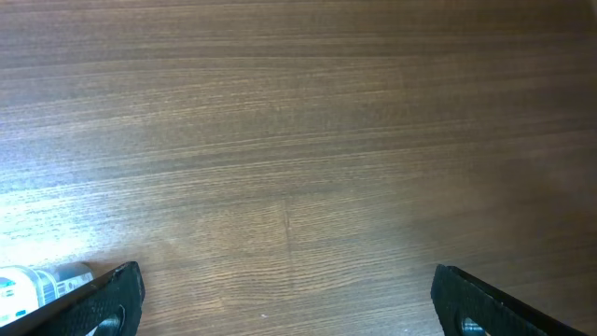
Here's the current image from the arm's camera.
- From where this photo was taken, how far away is the point at (284, 289)?
A) 12.4 inches
B) 4.3 inches
C) 7.3 inches
- A
- Determine the additional camera distance of the point at (585, 87) over the point at (71, 53).
A) 4.5 inches
B) 3.1 inches
- B
- Can you estimate how far the point at (284, 289) is from the point at (316, 30)?
A) 12.0 inches
B) 21.7 inches
C) 39.2 inches
- A
- What distance is the point at (355, 125) from the camera at?
A) 26.7 inches
B) 50.5 inches
C) 14.1 inches
- C
- How far does the camera sit from the point at (340, 83)?
A) 14.4 inches
B) 4.8 inches
C) 24.8 inches
D) 8.3 inches
- A
- Report the point-to-point distance between the point at (71, 53) and the point at (340, 83).
A) 12.0 inches
B) 7.1 inches
C) 4.3 inches
- A
- please estimate depth for the point at (316, 30)
A) 14.7 inches
B) 26.7 inches
- A
